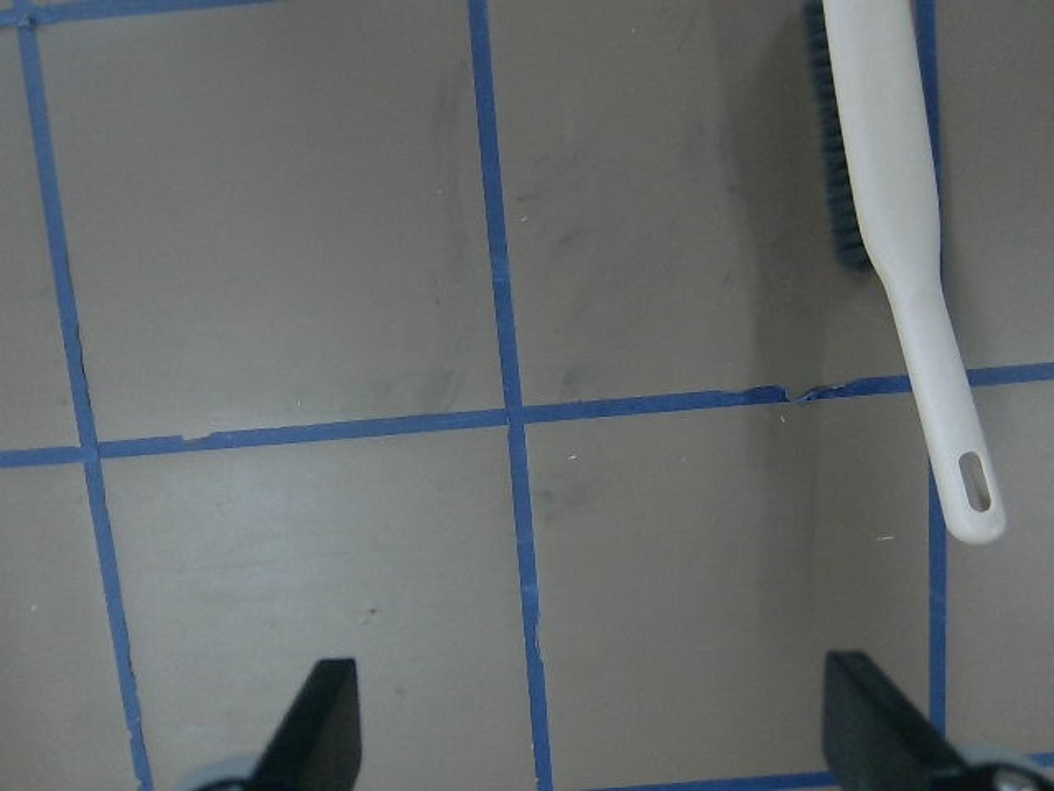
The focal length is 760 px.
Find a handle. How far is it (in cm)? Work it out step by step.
Position in the image: (972, 501)
Edge pixels: (918, 287), (981, 542)
Size in pixels = √((981 - 918)² + (542 - 287)²) = 263 px
Physical size ≈ 12.2 cm
Depth = focal length · physical size / size in pixels = 760 · 12.2 / 263 = 35.3 cm
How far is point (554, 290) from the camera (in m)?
0.424
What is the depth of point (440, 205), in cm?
41.8
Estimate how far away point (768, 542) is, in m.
0.443
